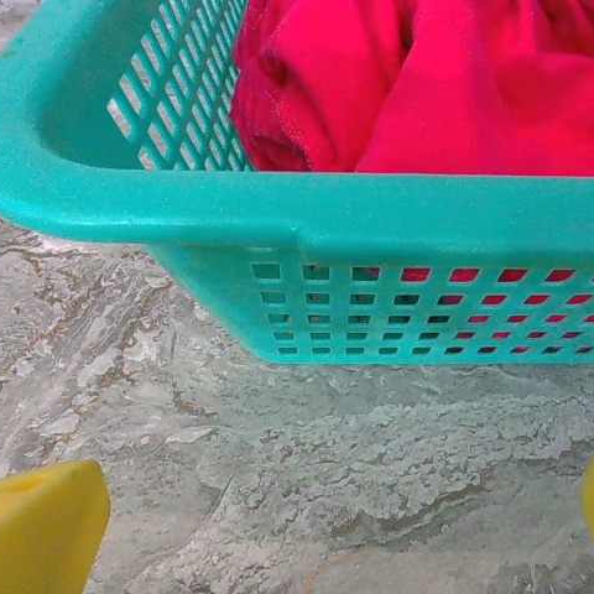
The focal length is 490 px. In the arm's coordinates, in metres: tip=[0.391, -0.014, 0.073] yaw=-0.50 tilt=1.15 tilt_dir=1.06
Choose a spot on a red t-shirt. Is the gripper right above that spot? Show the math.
Red t-shirt: pixel (501, 87)
Going straight down, the gripper lands at: (342, 551)
Offset right in the image ≈ 0.050 m
Offset up in the image ≈ 0.114 m
Image right, in the arm's axes = (cos(yaw), sin(yaw)) = (cos(-0.50), sin(-0.50)) = (0.878, -0.479)
Image up, in the arm's axes = (-sin(yaw), cos(yaw)) = (0.479, 0.878)
Move = offset right × image right + offset up × image up = 0.050 × (0.878, -0.479) + 0.114 × (0.479, 0.878) = (0.099, 0.076) m
Target = tip + move = (0.391, -0.014) + (0.099, 0.076) = (0.490, 0.062) m
Length of the move = √(0.099² + 0.076²) = 0.125 m
Lined up (within 0.02 m)? 0.125 ≥ 0.02, so no
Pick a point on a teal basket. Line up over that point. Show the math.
Teal basket: pixel (313, 218)
Going straight down, the gripper lands at: (342, 551)
Offset right in the image ≈ -0.005 m
Offset up in the image ≈ 0.019 m
Image right, in the arm's axes = (cos(yaw), sin(yaw)) = (cos(-0.50), sin(-0.50)) = (0.878, -0.479)
Image up, in the arm's axes = (-sin(yaw), cos(yaw)) = (0.479, 0.878)
Move = offset right × image right + offset up × image up = -0.005 × (0.878, -0.479) + 0.019 × (0.479, 0.878) = (0.005, 0.019) m
Target = tip + move = (0.391, -0.014) + (0.005, 0.019) = (0.396, 0.005) m
Length of the move = √(0.005² + 0.019²) = 0.01965 m
Already lined up (within 0.02 m)? 0.01965 < 0.02, so yes
